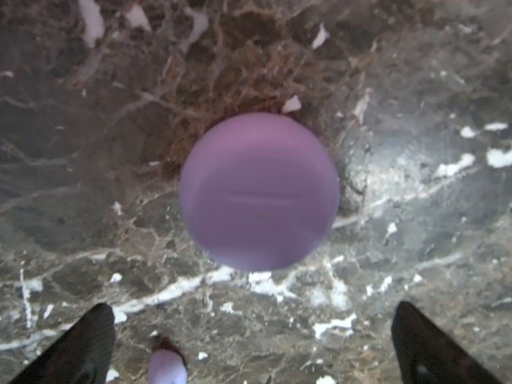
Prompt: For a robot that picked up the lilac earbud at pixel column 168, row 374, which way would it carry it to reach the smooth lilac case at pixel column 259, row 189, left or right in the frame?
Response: Right.

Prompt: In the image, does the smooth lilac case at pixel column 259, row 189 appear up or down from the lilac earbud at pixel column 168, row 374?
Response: Up.

